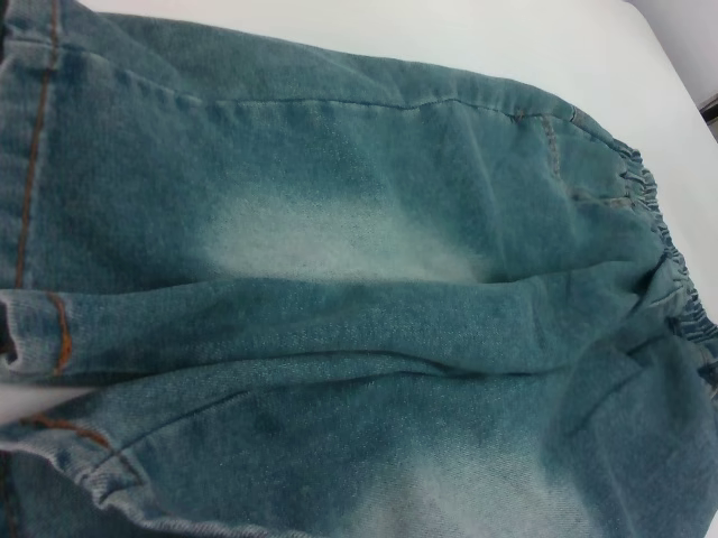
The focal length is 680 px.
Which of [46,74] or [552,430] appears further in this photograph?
[552,430]

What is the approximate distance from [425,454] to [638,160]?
13.45 inches

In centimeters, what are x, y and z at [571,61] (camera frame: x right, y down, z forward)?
(19.4, -18.7, 60.9)

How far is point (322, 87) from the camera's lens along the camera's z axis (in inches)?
13.84

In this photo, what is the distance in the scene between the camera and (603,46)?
0.677 metres

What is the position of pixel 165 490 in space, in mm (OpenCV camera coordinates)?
(-59, 69, 219)

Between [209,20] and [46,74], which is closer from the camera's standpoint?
[46,74]

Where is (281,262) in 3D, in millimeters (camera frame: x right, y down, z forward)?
(-30, -4, 293)

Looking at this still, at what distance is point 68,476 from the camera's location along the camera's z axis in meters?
0.201

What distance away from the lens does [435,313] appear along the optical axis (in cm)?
29.4

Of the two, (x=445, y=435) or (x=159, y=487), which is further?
(x=445, y=435)

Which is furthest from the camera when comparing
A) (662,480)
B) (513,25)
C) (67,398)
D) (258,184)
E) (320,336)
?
(513,25)

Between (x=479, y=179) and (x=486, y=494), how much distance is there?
181mm

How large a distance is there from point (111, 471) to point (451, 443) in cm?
14.9

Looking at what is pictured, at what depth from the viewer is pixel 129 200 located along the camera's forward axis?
256mm

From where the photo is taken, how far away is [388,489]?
0.272 meters

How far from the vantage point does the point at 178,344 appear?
22.9 centimetres

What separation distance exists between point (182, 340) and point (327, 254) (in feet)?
0.325

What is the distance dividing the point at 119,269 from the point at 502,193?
0.815 ft

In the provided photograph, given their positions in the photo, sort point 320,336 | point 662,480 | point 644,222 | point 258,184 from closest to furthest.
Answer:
point 320,336, point 258,184, point 662,480, point 644,222

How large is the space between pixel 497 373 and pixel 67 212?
19.7 cm

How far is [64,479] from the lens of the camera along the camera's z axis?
0.203 metres

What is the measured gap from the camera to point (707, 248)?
624mm
